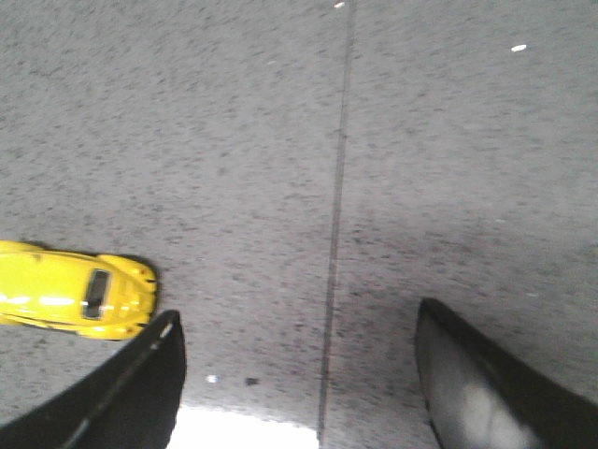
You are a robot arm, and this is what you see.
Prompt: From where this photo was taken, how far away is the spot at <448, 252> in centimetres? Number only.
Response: 26.9

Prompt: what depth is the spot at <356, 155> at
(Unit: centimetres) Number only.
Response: 29.2

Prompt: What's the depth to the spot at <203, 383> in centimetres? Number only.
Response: 25.9

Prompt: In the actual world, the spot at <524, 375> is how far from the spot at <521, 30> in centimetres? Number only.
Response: 29.8

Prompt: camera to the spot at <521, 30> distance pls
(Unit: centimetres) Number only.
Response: 31.1

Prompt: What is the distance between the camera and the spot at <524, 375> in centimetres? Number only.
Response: 7.9

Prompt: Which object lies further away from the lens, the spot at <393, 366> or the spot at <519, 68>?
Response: spot at <519, 68>

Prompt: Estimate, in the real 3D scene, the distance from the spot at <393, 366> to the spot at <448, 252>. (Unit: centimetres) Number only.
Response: 7.2

